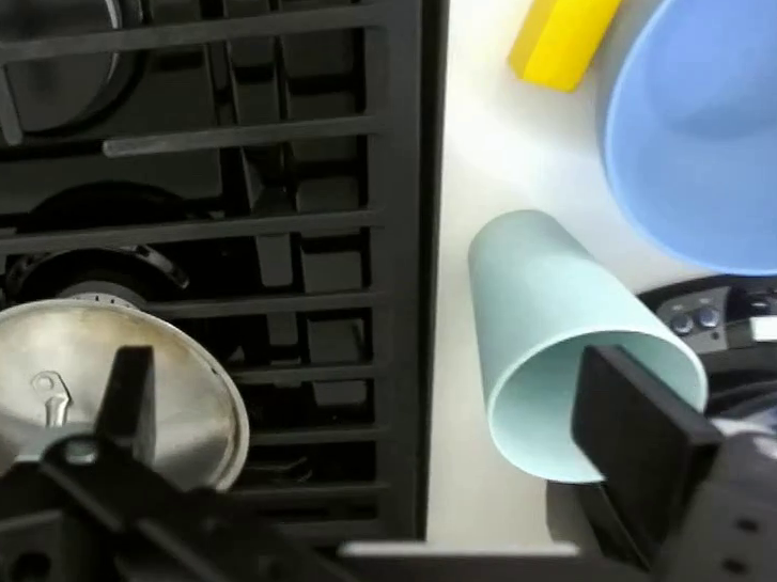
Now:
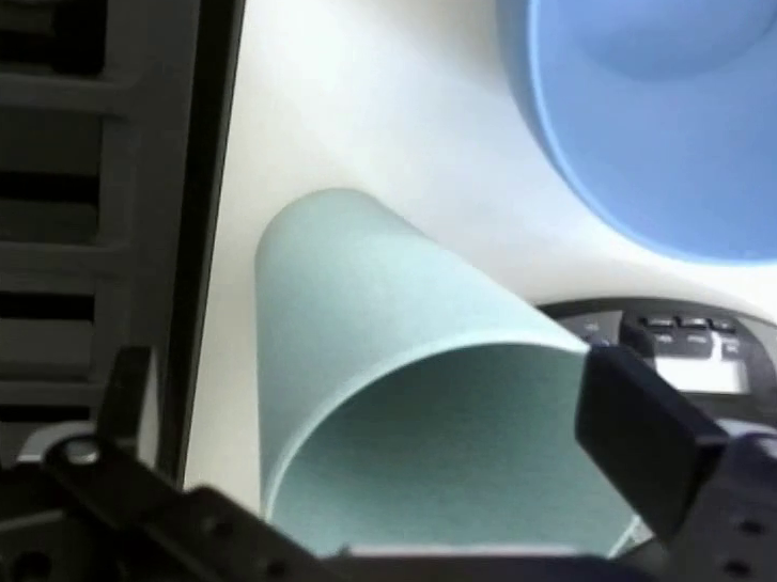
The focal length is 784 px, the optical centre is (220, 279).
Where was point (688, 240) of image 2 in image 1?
[740, 257]
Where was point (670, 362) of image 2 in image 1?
[763, 321]
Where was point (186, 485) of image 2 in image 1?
[430, 414]
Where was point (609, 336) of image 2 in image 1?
[717, 307]
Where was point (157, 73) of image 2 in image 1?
[397, 203]
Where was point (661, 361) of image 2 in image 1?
[756, 320]
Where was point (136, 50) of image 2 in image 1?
[384, 195]
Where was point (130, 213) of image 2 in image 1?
[387, 272]
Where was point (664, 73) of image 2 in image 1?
[734, 135]
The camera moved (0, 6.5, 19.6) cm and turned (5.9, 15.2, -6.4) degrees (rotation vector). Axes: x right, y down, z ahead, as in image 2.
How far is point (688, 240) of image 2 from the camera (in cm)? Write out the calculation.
In image 1: (740, 257)
Lens distortion: small
Without the rotation = (740, 257) rotated by (-5.9, -15.2, 6.4) degrees = (477, 377)
Shift in x = 477 − 688 = -211 px
Pixels from centre = 477 − 220 = 257 px
Depth = (focal length × move right − pixels from centre × move ahead) / shift = (784 × 0 − 257 × 19.6) / (-211) = (0 − 5037.2) / (-211) = -5037.2 / (-211) = 23.9 cm
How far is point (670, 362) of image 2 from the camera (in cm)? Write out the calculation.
In image 1: (763, 321)
Lens distortion: small
Without the rotation = (763, 321) rotated by (-5.9, -15.2, 6.4) degrees = (492, 435)
Shift in x = 492 − 670 = -178 px
Pixels from centre = 492 − 220 = 272 px
Depth = (focal length × move right − pixels from centre × move ahead) / shift = (784 × 0 − 272 × 19.6) / (-178) = (0 − 5331.2) / (-178) = -5331.2 / (-178) = 30.0 cm
